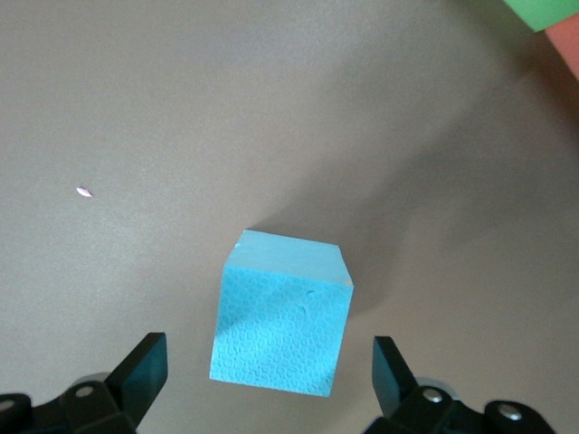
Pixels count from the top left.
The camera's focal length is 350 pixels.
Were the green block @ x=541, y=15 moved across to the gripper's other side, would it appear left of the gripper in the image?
yes
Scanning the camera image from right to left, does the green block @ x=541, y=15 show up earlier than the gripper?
yes
